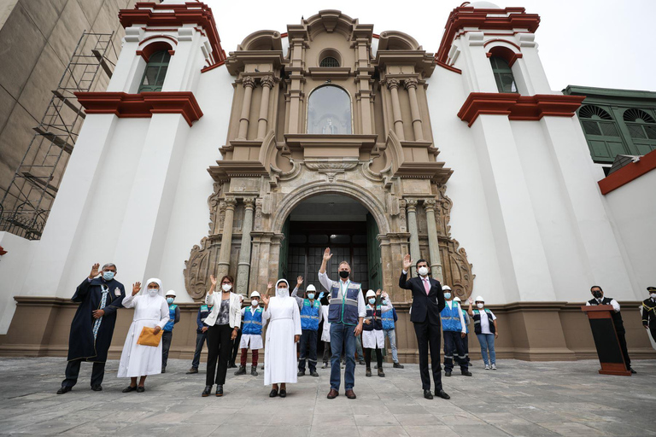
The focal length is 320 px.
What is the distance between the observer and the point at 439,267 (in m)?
9.38

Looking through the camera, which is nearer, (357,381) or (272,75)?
(357,381)

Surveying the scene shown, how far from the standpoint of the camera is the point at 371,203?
34.3 ft

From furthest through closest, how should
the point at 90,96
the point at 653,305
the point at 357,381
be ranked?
the point at 90,96 > the point at 653,305 > the point at 357,381

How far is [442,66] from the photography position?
43.1ft

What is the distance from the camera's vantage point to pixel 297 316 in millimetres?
4809

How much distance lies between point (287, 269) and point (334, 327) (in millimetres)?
8427

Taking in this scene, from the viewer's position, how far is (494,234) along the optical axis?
10406 mm

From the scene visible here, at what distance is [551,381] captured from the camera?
17.6 feet

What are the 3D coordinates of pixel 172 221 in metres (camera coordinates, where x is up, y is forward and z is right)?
(-0.10, 10.59, -5.11)

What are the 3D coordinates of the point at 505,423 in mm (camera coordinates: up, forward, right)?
(-1963, 3066, 1693)

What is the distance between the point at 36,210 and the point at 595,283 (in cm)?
1874

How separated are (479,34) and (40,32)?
60.9 feet

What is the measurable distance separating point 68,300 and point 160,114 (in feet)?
21.7

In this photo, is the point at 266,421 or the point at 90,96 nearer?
the point at 266,421

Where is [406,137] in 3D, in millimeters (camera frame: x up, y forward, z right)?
(2906, 11555, 2814)

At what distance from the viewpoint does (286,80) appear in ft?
42.0

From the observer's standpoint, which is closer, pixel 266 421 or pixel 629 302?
pixel 266 421

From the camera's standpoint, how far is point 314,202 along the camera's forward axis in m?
12.9

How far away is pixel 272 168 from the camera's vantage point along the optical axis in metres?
10.6

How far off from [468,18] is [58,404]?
16.9m

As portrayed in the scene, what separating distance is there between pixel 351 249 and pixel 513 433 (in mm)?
11139

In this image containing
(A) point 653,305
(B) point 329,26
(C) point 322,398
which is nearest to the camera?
(C) point 322,398
